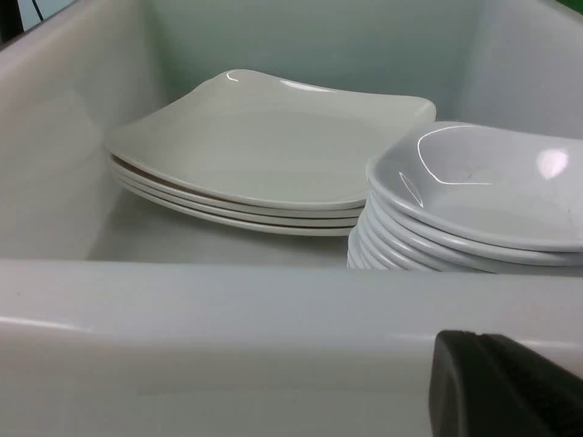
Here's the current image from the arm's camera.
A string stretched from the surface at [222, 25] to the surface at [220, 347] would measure 50 cm.
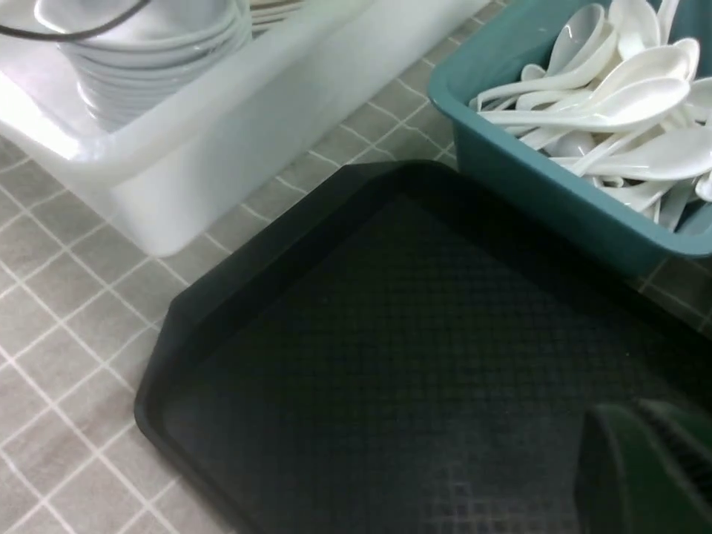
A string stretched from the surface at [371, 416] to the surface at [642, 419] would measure 34 cm.
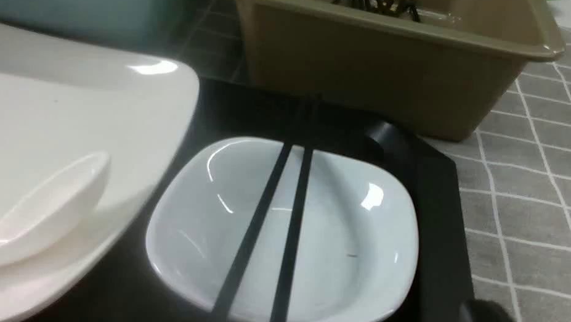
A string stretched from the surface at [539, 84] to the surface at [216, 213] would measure 33 cm.
